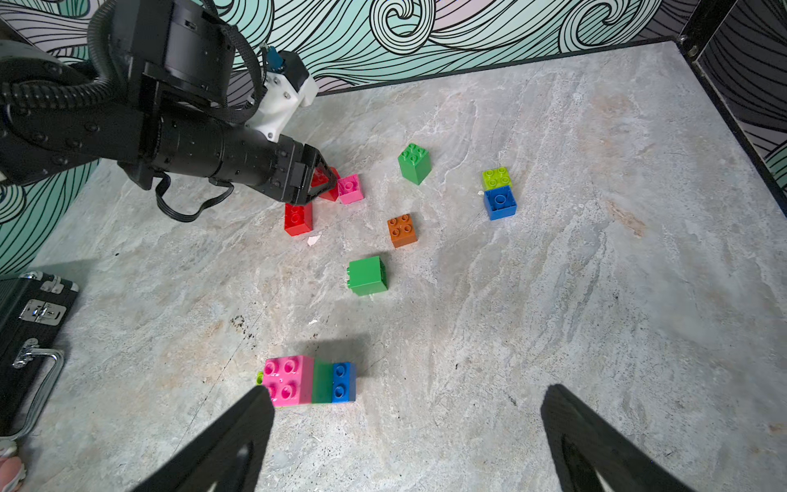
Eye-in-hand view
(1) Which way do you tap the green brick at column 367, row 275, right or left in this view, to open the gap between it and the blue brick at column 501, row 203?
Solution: left
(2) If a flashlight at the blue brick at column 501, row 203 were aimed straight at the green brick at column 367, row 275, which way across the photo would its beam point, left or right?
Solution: left
